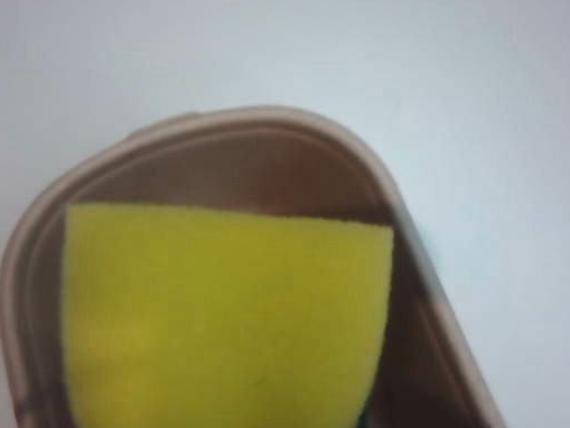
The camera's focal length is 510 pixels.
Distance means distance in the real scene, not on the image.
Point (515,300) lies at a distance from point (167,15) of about 18.3 centimeters.
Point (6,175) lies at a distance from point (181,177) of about 9.1 centimeters.
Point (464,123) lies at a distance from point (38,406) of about 17.4 centimeters.
